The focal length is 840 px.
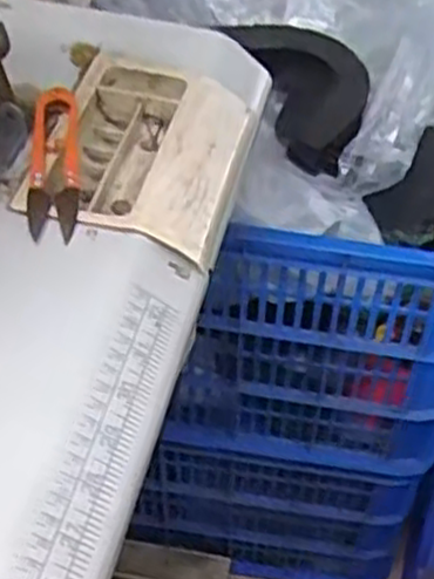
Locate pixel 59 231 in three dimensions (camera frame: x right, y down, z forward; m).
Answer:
(-0.080, -0.028, 0.442)

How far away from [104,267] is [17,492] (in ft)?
0.433

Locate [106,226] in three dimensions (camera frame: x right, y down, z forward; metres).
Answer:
(-0.057, -0.031, 0.449)

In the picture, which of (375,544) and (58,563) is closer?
(58,563)

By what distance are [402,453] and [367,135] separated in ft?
1.080

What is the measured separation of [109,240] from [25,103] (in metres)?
0.123

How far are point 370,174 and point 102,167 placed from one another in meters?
0.234

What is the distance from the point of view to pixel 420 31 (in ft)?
2.158

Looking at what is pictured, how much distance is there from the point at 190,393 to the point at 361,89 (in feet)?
1.056

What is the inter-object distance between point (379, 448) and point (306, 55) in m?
0.379

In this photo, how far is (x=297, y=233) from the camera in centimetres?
64.8

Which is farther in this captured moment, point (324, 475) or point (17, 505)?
point (324, 475)

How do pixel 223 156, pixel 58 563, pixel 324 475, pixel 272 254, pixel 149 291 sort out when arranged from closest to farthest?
pixel 58 563 → pixel 149 291 → pixel 223 156 → pixel 272 254 → pixel 324 475

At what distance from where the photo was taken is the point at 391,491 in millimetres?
868

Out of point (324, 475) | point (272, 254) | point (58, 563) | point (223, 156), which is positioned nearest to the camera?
point (58, 563)

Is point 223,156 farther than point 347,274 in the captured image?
No

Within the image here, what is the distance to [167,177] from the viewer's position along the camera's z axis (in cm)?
47.5

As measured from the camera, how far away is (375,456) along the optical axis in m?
0.832

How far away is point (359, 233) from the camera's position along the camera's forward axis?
686 millimetres

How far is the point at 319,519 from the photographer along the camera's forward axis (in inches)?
36.40

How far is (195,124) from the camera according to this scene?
50.4 cm

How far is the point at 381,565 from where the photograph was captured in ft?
3.221

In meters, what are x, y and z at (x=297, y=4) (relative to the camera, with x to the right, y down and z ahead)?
(0.076, -0.260, 0.806)
